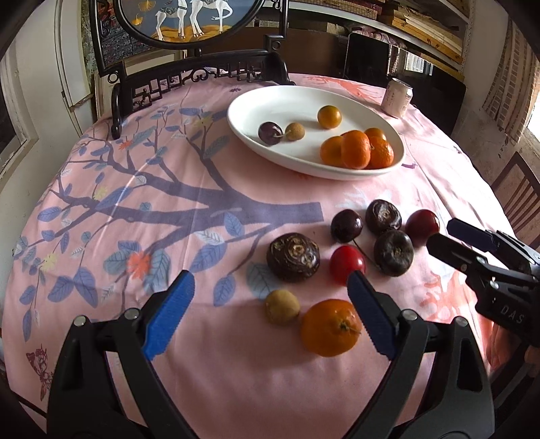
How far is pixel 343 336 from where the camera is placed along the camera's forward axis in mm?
100

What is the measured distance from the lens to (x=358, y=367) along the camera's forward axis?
111 mm

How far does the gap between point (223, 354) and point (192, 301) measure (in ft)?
0.150

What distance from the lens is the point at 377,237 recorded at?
0.183m

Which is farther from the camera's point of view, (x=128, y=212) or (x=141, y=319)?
(x=128, y=212)

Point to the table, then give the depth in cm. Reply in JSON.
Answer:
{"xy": [169, 209], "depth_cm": 18.9}

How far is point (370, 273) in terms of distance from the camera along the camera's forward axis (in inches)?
6.34

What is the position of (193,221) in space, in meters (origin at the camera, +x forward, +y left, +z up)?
(0.182, 0.071, -0.006)

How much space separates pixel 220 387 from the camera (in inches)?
3.94

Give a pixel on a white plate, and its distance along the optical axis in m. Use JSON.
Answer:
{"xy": [270, 101], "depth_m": 0.311}

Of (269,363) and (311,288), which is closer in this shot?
(269,363)

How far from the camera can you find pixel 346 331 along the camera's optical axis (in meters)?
0.102

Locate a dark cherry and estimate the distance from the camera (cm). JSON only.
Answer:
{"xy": [270, 133], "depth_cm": 23.4}

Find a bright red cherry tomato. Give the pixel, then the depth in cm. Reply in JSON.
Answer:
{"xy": [347, 263], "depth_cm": 14.1}

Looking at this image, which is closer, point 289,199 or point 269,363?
point 269,363

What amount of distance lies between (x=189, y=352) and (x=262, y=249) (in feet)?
0.333

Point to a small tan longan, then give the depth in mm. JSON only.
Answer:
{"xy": [294, 130], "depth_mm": 245}

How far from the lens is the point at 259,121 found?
0.928 ft

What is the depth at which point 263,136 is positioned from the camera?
237mm

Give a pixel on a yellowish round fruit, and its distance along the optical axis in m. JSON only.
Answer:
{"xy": [329, 117], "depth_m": 0.268}

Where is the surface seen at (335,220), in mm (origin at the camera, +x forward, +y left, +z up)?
(171, -56, -6)

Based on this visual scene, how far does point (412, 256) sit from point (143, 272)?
23.5 cm

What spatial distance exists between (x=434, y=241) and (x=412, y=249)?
0.036 meters
